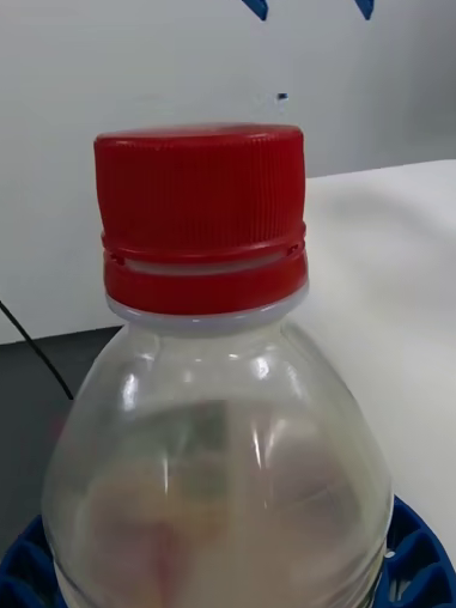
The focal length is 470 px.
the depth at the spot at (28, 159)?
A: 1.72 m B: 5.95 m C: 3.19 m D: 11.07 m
A
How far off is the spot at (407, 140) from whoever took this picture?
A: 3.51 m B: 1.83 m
B
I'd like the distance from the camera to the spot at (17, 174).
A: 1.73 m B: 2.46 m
A
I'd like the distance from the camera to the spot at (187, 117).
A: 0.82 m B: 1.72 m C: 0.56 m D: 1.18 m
B
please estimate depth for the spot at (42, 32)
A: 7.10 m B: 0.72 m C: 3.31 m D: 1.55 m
D
